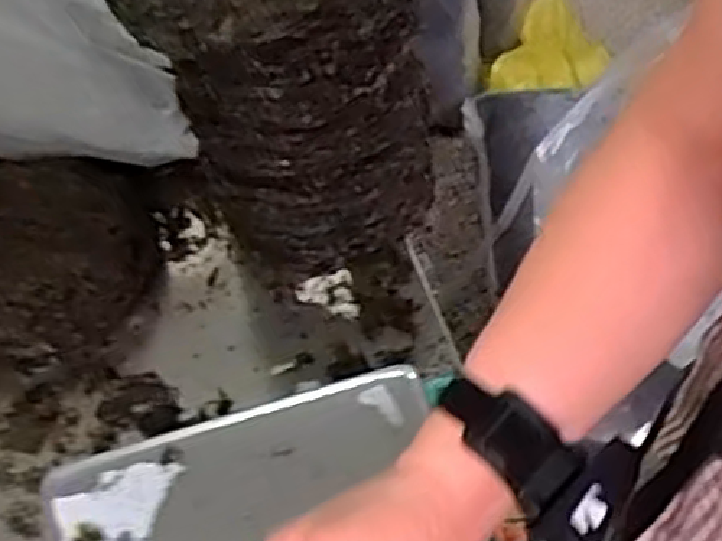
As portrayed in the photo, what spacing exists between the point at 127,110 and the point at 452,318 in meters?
0.827

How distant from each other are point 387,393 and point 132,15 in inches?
13.48

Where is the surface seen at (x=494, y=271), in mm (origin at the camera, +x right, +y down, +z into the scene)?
(220, 2, 1491)

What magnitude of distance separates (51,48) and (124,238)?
0.178 m

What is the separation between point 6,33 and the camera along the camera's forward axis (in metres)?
0.842

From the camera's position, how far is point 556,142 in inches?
53.49

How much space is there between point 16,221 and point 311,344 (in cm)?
29.0

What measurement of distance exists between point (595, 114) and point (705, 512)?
3.577ft

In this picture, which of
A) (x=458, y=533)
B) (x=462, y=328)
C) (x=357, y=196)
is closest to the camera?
(x=458, y=533)

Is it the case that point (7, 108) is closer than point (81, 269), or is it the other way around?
point (81, 269)

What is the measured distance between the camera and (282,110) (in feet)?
2.349

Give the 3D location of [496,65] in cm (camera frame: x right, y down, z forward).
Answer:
(26.1, -39.6, 174.5)

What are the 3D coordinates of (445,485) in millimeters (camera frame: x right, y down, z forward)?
(39, 98, 416)

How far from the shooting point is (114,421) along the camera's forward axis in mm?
802

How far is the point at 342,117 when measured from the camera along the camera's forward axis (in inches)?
28.74

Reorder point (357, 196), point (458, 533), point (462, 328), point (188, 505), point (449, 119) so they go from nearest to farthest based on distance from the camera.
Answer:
point (458, 533) → point (188, 505) → point (357, 196) → point (462, 328) → point (449, 119)

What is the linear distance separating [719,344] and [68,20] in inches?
25.05

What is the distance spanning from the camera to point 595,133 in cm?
142.2

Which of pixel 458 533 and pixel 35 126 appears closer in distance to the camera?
pixel 458 533

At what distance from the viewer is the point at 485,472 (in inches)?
16.58

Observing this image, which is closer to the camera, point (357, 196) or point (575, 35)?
point (357, 196)

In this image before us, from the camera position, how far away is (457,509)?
0.416 metres

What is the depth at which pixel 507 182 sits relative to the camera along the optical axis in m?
1.438
